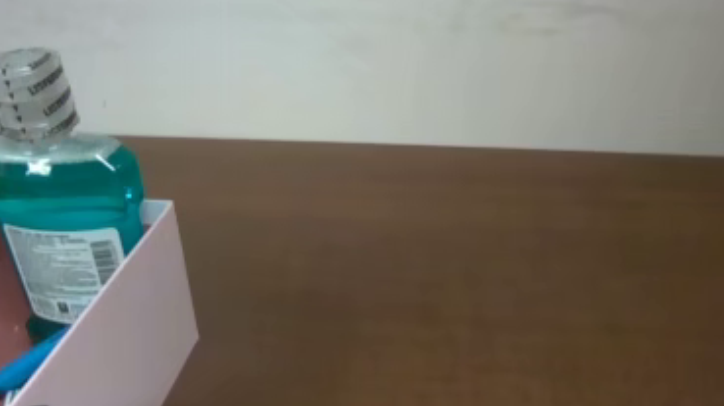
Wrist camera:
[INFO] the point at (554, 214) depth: 0.498 m.
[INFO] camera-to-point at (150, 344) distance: 0.305 m.
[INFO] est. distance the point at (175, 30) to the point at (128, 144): 0.125 m.
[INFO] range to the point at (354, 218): 0.500 m.
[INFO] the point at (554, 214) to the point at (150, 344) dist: 0.323 m.
